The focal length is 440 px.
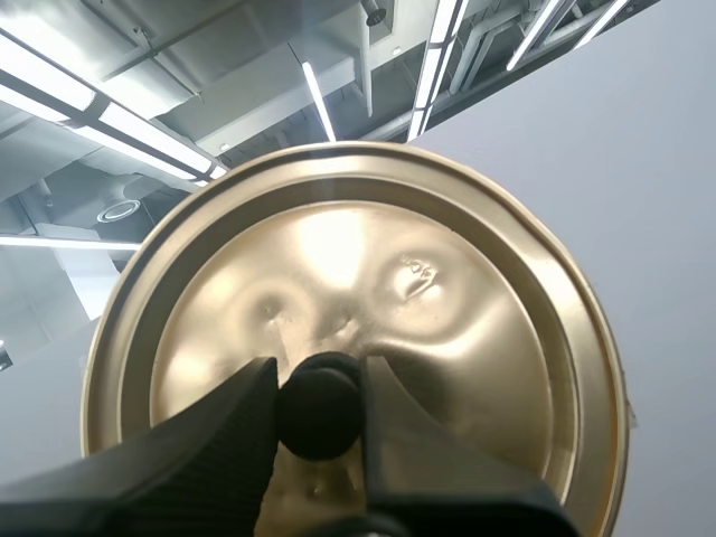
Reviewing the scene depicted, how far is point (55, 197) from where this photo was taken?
3.074 meters

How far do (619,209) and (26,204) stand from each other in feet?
11.905

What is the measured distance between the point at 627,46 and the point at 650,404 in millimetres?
425

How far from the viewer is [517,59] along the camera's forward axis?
3800 millimetres

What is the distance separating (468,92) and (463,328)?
14.371 feet

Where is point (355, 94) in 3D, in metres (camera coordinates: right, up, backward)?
(-0.092, 1.509, -3.820)

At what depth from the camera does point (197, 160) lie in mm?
1674

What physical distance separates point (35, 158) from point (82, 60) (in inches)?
25.30

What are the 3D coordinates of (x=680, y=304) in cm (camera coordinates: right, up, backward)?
(29.1, -3.6, -39.8)

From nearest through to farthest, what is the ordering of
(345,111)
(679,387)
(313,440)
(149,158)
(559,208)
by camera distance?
(313,440) < (679,387) < (559,208) < (149,158) < (345,111)

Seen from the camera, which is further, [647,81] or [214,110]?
[214,110]

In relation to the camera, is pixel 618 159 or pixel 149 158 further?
pixel 149 158

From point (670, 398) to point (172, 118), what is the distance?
316.1 centimetres

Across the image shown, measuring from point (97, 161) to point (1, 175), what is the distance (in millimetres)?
536

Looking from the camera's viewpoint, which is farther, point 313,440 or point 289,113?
point 289,113

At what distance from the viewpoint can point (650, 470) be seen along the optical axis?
1.282 feet

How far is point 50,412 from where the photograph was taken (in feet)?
1.795

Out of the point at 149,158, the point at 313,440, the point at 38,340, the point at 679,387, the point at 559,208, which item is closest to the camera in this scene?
the point at 313,440

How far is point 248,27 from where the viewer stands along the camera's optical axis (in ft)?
7.913

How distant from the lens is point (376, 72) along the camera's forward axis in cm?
372.9

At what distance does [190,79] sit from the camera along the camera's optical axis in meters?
2.629

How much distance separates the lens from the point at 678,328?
1.288ft

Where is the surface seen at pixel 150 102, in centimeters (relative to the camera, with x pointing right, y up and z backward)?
(-133.4, 101.3, -267.0)
